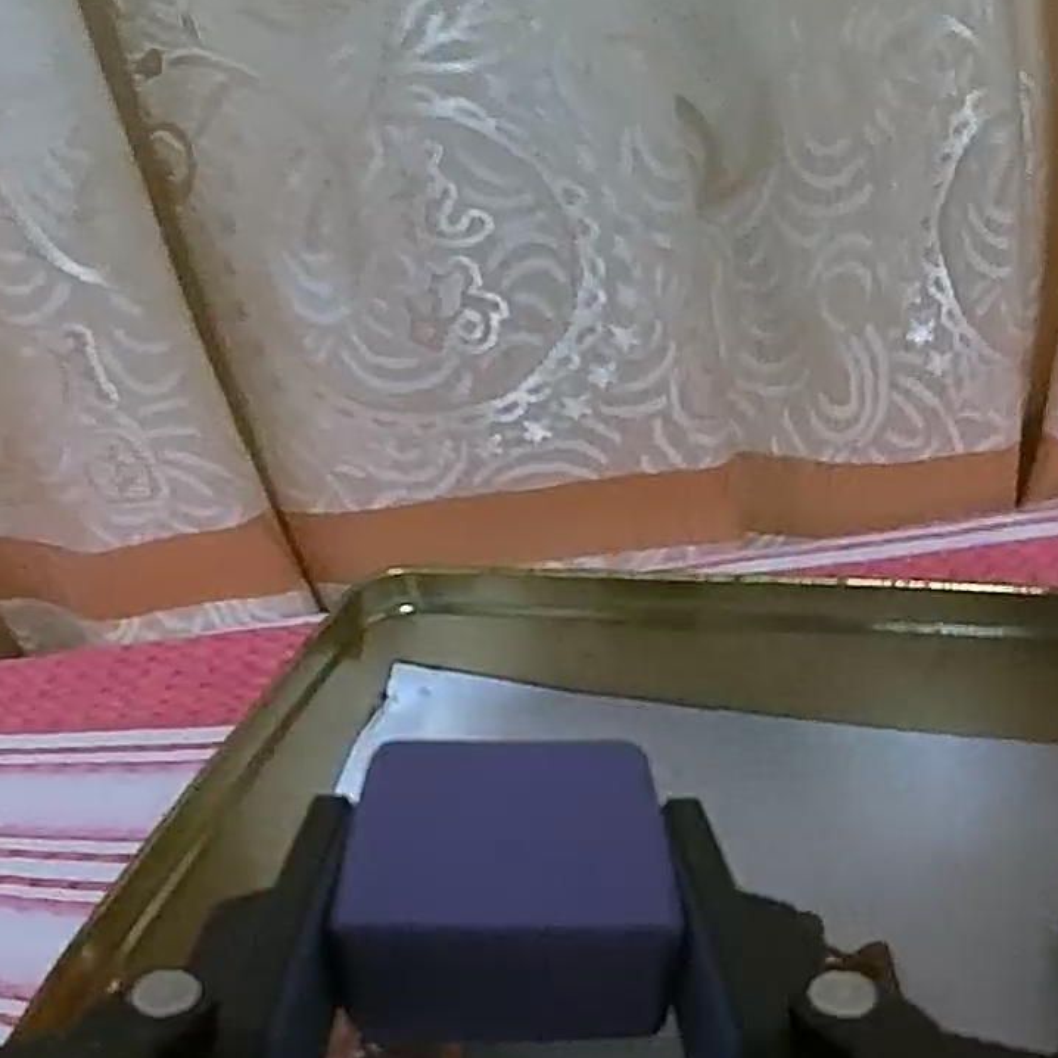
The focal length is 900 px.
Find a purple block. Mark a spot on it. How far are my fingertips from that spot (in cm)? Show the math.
Where the fingertips would meet: pixel (502, 831), depth ≈ 13.1 cm
Purple block: pixel (510, 883), depth ≈ 9.8 cm
Forward = object depth - fingertip depth = 9.8 - 13.1 = -3.3 cm
Right of the fingertips ≈ 0.1 cm
Down from the fingertips ≈ -0.2 cm
Total distance = sqrt(forward^2 + right^2 + down^2) = sqrt((-3.3)^2 + 0.1^2 + (-0.2)^2) = 3.3 cm
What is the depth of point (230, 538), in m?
0.303
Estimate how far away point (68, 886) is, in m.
0.218
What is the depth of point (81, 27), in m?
0.207
